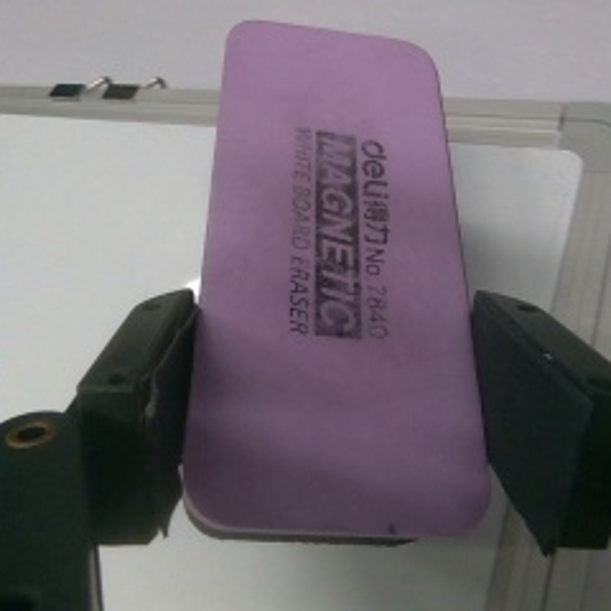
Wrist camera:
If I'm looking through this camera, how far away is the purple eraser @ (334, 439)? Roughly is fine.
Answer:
Roughly 9 cm
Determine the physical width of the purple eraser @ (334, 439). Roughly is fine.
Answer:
Roughly 5 cm
